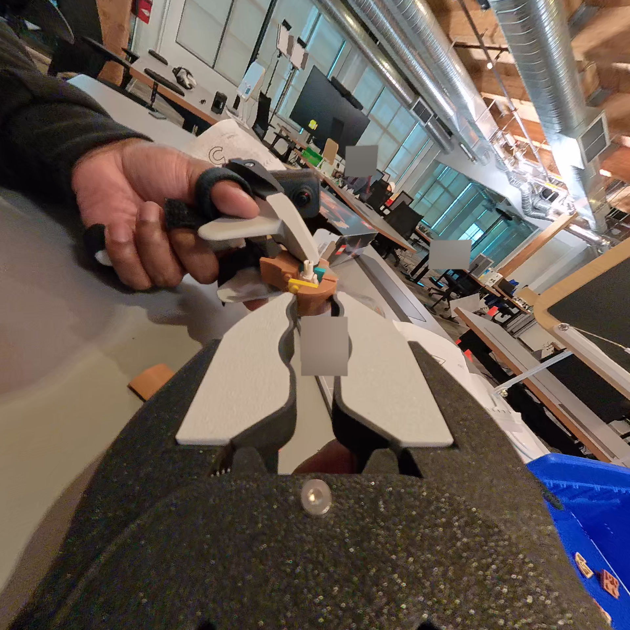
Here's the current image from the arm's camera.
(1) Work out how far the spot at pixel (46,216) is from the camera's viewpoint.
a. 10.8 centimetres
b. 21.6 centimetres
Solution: b.
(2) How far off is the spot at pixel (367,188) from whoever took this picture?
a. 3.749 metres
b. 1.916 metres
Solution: a.
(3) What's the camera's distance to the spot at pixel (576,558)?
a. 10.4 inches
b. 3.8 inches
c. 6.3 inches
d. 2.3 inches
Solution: a.
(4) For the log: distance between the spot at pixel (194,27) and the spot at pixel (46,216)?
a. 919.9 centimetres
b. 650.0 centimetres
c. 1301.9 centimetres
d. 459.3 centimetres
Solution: b.
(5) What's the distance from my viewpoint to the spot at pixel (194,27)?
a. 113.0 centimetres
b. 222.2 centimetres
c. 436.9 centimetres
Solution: c.
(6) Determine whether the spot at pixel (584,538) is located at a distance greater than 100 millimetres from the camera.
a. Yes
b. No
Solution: a.
